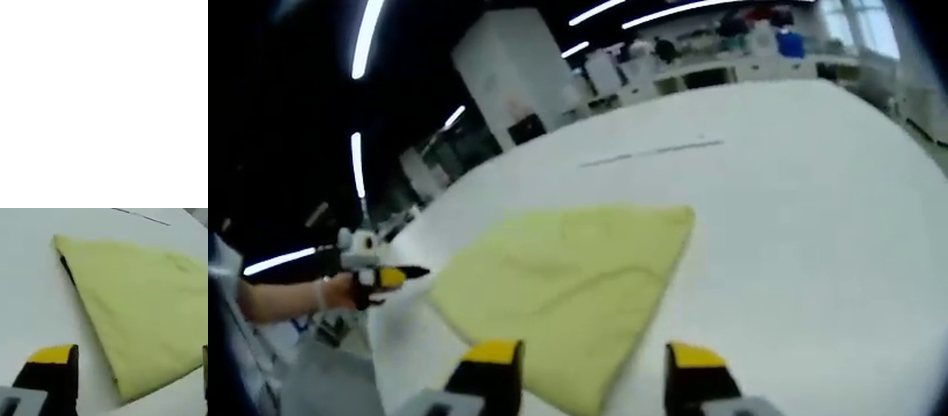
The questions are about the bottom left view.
* **farther from viewpoint point <64, 251> vs point <74, 313>:** Point <64, 251>
* **farther from viewpoint the yellow garment located at <147, 312> vs point <180, 253>:** Point <180, 253>
* **farther from viewpoint point <46, 307> vs point <97, 219>:** Point <97, 219>
* **farther from viewpoint point <11, 352> vs point <173, 401>:** Point <173, 401>
* **point-to-point distance the yellow garment located at <147, 312>–point <64, 251>:** 12.6 cm
* **measured distance point <173, 401> to point <97, 219>:** 33.0 cm
